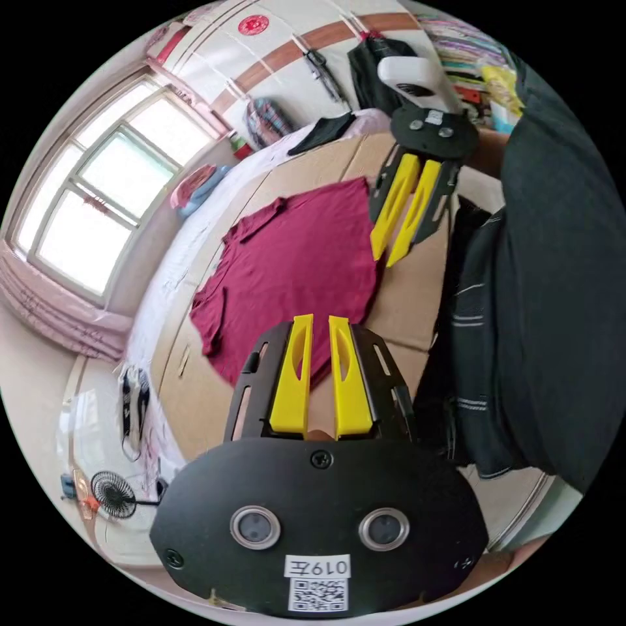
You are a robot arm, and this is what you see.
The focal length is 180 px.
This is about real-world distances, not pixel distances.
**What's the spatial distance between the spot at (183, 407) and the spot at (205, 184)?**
I get 259.5 centimeters.

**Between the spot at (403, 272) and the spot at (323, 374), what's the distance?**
I get 24.2 centimeters.

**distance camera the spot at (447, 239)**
I'd estimate 29.3 centimeters.

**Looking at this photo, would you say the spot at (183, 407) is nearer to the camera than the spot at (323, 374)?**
Nope

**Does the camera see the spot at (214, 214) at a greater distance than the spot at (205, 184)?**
Nope

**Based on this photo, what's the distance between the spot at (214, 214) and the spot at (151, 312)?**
It's about 108.8 centimeters.

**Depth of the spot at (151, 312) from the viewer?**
That's 133.1 centimeters.

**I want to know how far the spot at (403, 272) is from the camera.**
It's about 32.1 centimeters away.

